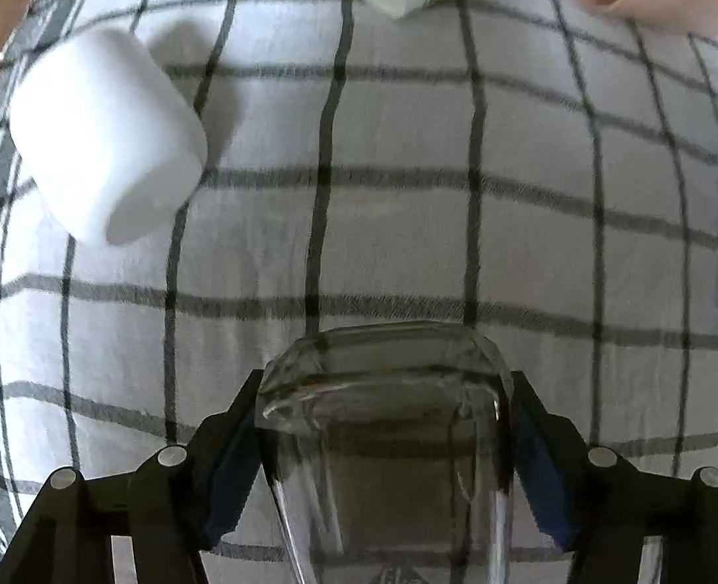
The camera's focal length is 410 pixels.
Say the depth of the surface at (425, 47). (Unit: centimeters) Looks like 16.2 cm.
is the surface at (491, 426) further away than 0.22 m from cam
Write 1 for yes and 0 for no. 0
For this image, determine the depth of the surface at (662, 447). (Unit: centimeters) The depth is 14.5 cm.
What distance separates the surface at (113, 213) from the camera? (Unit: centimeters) Its depth is about 11.4 cm.
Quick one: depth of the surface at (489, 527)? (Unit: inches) Maybe 3.3 in.
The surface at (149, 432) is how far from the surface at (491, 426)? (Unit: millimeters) My estimate is 139 mm.
